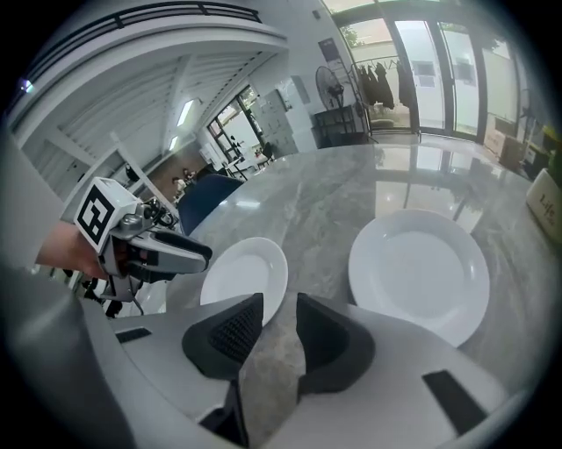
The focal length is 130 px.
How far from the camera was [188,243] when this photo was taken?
0.181 metres

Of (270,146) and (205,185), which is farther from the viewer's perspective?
(270,146)

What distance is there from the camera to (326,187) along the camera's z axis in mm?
257

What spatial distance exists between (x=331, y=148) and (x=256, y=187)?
0.288 metres

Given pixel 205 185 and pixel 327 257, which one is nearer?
pixel 327 257

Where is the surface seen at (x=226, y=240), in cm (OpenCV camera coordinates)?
(-12.3, 3.1, 28.0)

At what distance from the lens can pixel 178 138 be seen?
3.540m

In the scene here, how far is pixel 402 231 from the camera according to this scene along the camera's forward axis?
0.404ft

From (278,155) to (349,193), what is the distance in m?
3.551

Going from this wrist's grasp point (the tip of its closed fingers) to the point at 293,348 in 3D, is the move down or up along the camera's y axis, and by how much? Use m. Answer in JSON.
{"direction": "down", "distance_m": 0.067}

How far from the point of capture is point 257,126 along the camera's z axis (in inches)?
133.58

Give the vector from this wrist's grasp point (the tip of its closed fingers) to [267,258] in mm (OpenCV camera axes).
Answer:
(-15, -7, 83)

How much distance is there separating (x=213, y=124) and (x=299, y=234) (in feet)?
19.726

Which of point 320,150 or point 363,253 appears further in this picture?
point 320,150

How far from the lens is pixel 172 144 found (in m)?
3.333

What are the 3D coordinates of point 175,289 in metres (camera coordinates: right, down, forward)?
(-0.257, 0.151, 0.246)

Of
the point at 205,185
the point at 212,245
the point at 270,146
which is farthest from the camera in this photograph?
the point at 270,146

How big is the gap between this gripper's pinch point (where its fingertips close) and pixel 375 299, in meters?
0.094

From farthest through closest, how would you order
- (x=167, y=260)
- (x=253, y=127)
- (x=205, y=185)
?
(x=253, y=127), (x=205, y=185), (x=167, y=260)

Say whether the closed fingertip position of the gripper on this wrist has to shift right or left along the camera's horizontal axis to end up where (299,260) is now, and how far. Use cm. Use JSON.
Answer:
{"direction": "right", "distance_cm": 2.9}

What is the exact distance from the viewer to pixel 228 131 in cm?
393.5

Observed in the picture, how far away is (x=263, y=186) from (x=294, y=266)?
0.300 metres

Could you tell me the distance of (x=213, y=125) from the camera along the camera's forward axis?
3.961 metres

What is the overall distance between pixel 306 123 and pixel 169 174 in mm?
4860

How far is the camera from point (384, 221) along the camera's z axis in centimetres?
13.5

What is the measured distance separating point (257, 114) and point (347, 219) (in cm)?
365.9

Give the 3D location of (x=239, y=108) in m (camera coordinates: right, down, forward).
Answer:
(-1.308, -3.637, 3.100)
